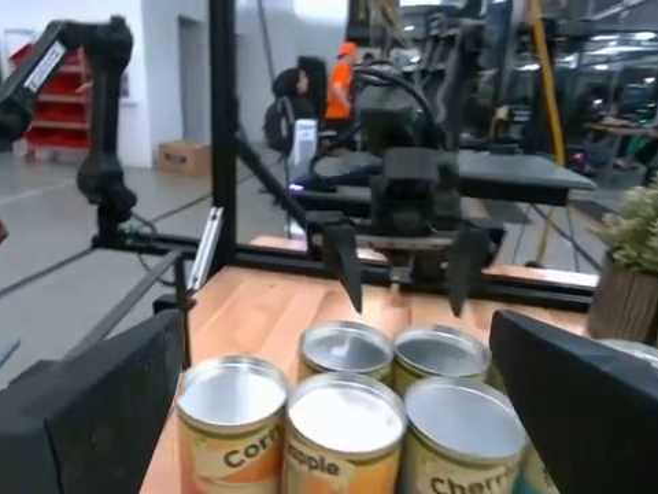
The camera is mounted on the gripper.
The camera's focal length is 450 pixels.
Question: Estimate how far from the lens the spot at pixel <44, 342> is.
a) 94 cm
b) 196 cm
c) 407 cm
Answer: b

Question: How much farther from the camera is the spot at pixel <490, 423> than the spot at pixel <581, 434>?
a) 18 cm
b) 9 cm
Answer: a

Question: Which is nearest the camera out of the spot at pixel <466, 356> and the cans at pixel <347, 424>?
a) the spot at pixel <466, 356>
b) the cans at pixel <347, 424>
Answer: b

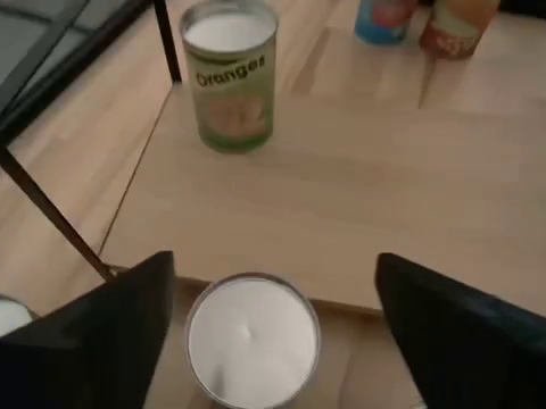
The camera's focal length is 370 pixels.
Question: Estimate how far from the lens the upright can at pixel <251, 336> is.
a) 9 cm
b) 19 cm
Answer: b

Question: Which is nearest the camera out of the spot at pixel <35, 136> and the spot at pixel <236, 207>?
a) the spot at pixel <35, 136>
b) the spot at pixel <236, 207>
Answer: b

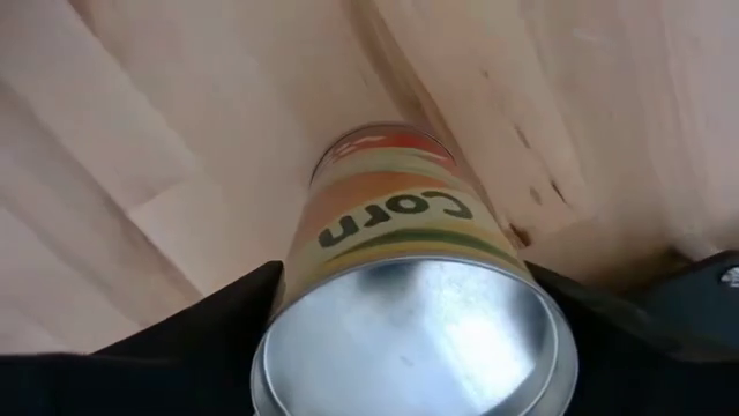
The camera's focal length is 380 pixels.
Question: Estimate how far from the lens the orange corn can at pixel <397, 220> is.
a) 12 cm
b) 8 cm
Answer: b

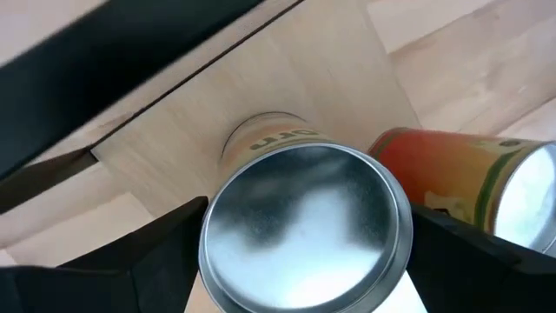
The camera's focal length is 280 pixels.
Question: Estimate how far from the lens the orange-sided can at pixel <469, 177> is.
a) 14 cm
b) 5 cm
c) 8 cm
Answer: a

